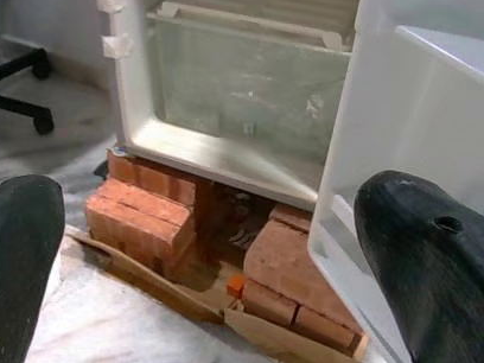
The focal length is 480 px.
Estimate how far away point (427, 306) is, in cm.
7.5
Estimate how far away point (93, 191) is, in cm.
115.4
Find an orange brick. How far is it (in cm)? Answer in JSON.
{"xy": [261, 303], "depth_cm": 80.9}
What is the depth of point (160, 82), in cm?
89.7
